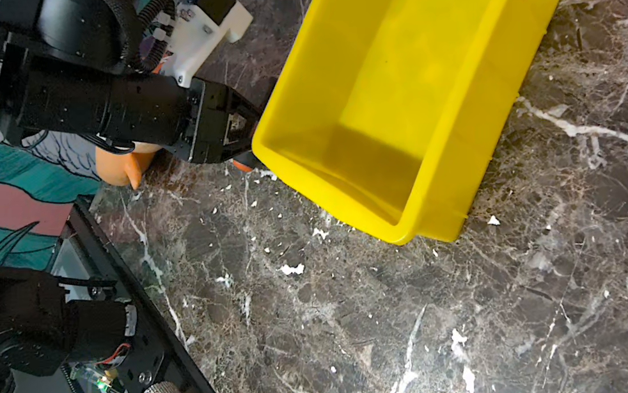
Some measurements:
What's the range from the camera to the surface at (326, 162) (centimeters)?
The surface at (326, 162) sits about 40.4 centimeters away.
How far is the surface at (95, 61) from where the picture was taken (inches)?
I'd estimate 12.9 inches.
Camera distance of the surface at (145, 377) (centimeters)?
It's roughly 53.5 centimeters from the lens.
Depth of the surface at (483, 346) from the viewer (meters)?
I'd estimate 0.272 meters.
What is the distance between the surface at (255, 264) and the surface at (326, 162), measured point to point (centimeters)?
About 12.7 centimeters, straight-line.
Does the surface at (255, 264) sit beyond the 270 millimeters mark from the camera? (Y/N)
Y
